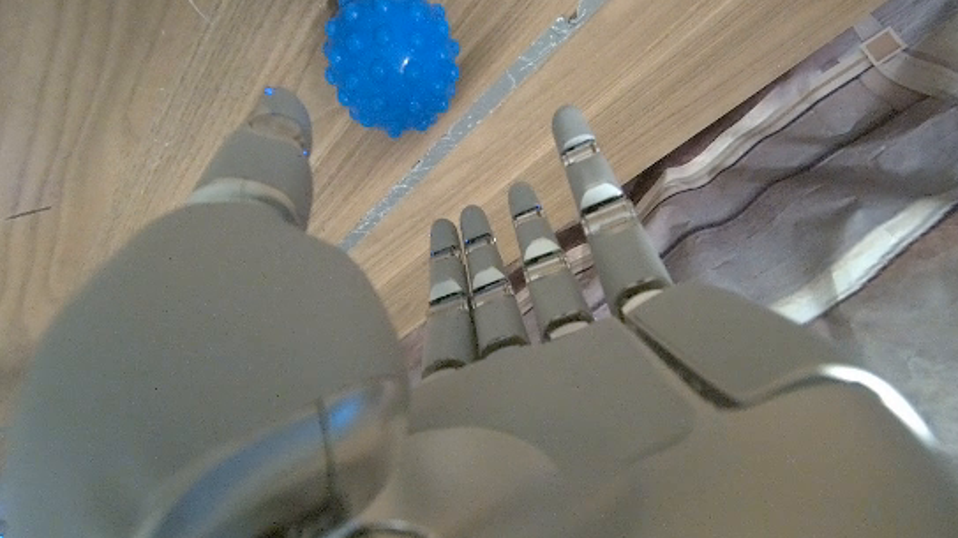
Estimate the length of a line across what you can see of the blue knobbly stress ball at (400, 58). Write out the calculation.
Real size ≈ 5.4 cm
Edge pixels: (327, 58), (454, 58)
Apparent size = 454 − 327 = 127 px
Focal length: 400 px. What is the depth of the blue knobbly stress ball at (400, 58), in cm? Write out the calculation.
Distance = focal length × real size / apparent size = 400 × 5.4 / 127 = 17.0 cm
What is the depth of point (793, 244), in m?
0.388
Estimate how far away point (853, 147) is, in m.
0.366
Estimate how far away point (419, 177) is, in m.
0.319
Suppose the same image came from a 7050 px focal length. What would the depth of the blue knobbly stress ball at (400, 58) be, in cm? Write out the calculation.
Distance = focal length × real size / apparent size = 7050 × 5.4 / 127 = 299.8 cm
